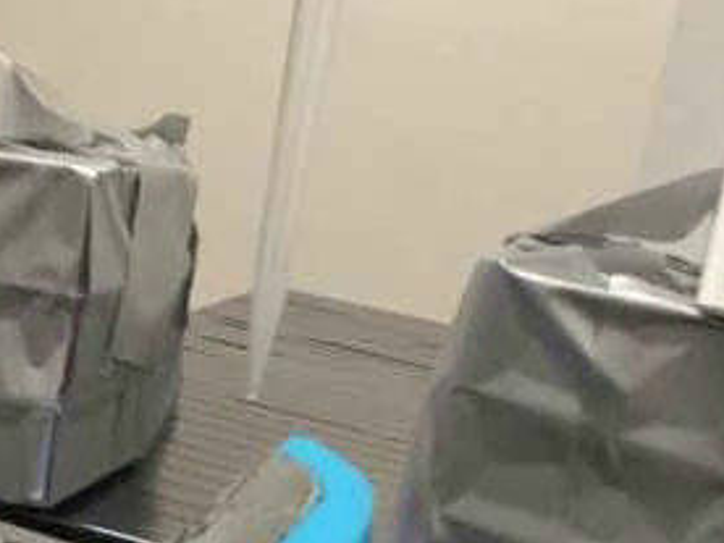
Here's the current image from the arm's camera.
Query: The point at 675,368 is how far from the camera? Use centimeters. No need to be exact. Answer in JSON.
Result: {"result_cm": 28}
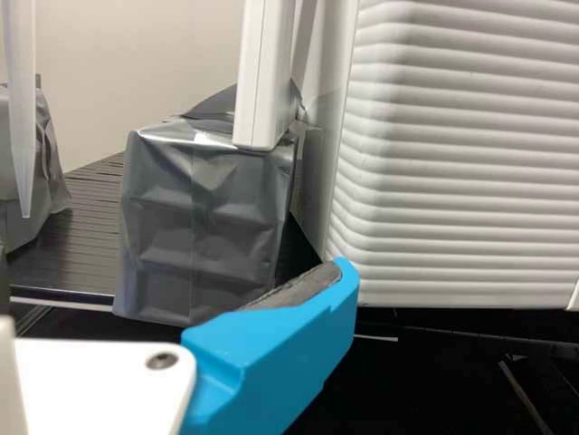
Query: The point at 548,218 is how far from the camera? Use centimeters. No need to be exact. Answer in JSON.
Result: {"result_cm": 19}
